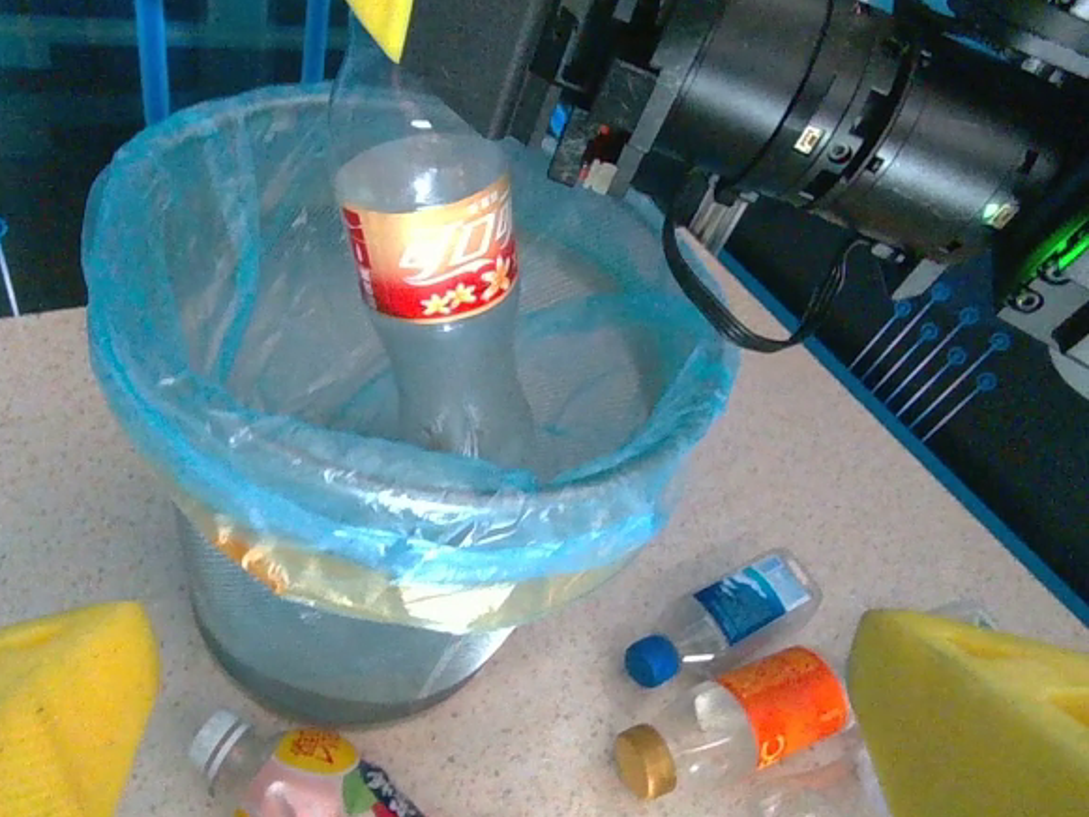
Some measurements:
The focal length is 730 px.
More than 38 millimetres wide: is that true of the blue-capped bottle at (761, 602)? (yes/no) yes
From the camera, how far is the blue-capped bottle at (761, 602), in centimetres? approx. 50.7 centimetres
